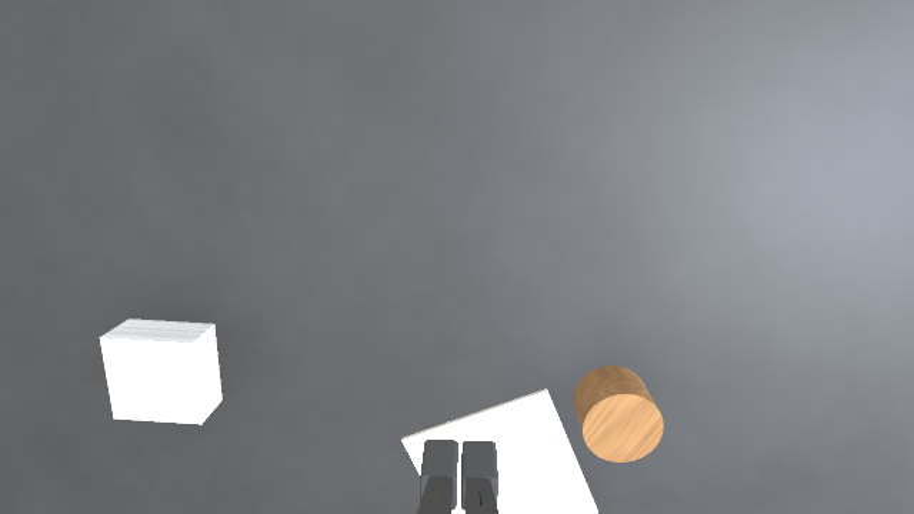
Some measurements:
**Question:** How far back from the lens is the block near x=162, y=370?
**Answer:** It's 0.266 meters away.

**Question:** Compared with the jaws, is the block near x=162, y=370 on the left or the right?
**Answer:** My answer: left.

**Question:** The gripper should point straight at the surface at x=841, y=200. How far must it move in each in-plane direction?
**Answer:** The move is 0.183 meters right and 0.045 meters up.

